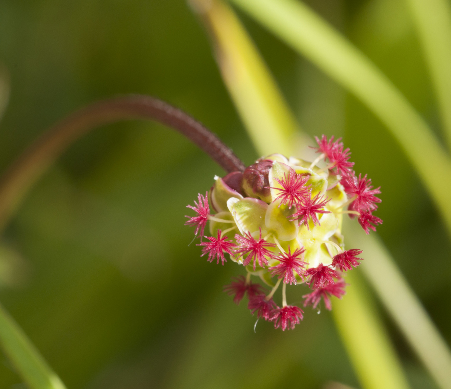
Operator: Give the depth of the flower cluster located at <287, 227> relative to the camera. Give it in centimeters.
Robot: 4.7 centimetres
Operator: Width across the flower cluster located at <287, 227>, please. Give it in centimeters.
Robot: 1.3 centimetres
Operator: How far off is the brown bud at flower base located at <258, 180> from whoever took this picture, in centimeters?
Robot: 4.7 centimetres
